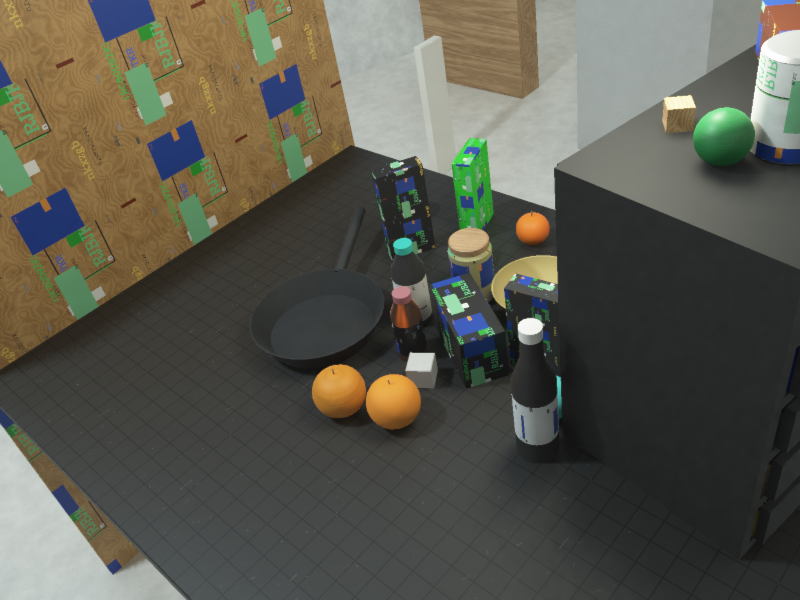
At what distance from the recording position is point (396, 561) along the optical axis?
97.0 centimetres

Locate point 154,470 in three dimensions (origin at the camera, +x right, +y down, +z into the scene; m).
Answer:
(-0.375, 0.260, 1.154)

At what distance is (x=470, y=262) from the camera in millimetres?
1260

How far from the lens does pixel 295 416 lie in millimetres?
1194

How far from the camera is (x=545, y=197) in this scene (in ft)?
8.910

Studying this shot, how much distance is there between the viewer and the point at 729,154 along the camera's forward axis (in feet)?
2.403

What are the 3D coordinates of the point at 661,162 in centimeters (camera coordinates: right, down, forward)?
(27.2, -14.3, 78.6)

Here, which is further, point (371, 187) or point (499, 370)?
point (371, 187)

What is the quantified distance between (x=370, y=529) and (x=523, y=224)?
65.6 centimetres

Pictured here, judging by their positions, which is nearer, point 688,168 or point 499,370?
point 688,168

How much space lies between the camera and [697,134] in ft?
2.450

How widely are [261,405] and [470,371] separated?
344mm

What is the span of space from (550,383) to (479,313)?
230 millimetres

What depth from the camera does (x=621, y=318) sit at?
0.848 metres

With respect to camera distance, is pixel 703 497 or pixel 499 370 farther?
pixel 499 370

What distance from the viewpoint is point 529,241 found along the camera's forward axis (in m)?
1.415

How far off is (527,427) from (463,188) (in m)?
0.553
